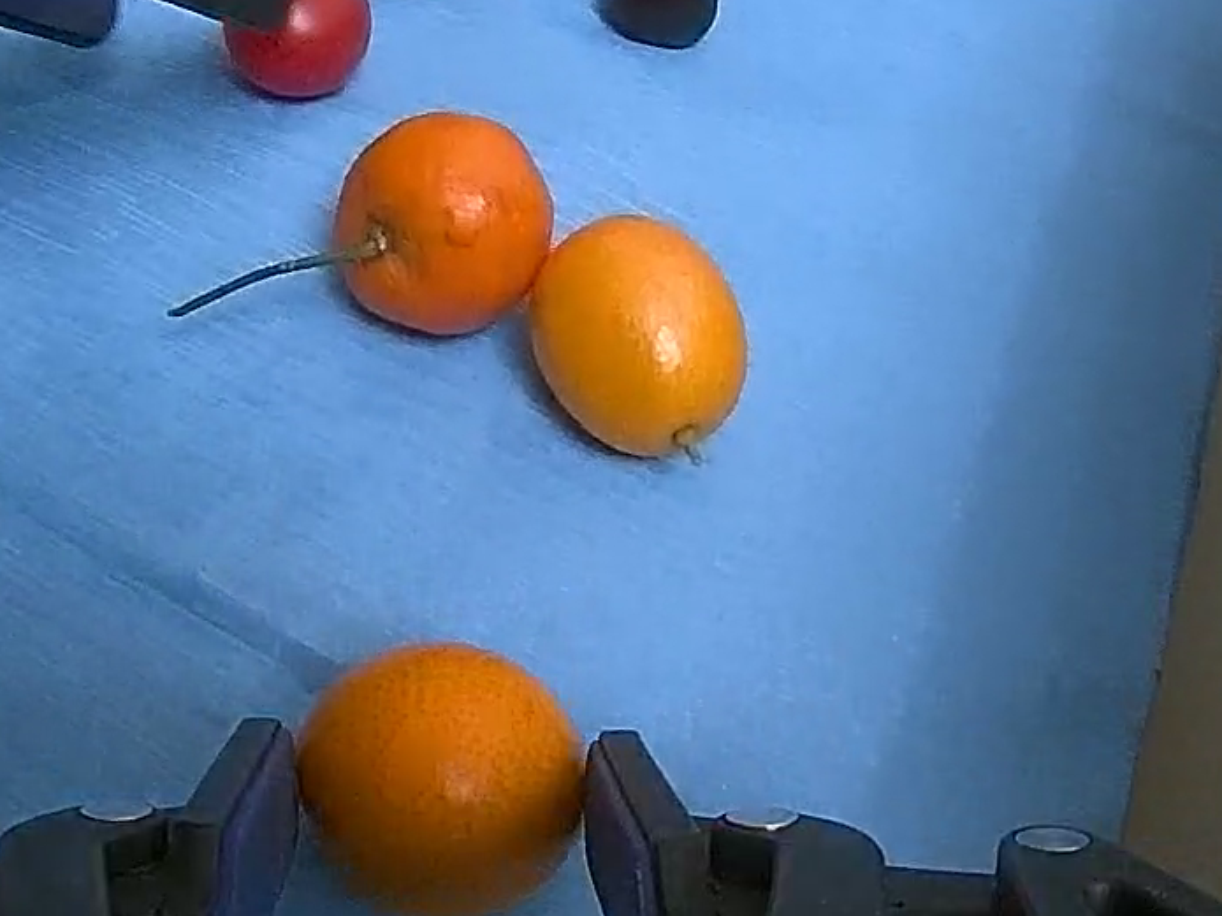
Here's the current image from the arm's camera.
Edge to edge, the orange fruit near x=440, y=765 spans 0.029m.
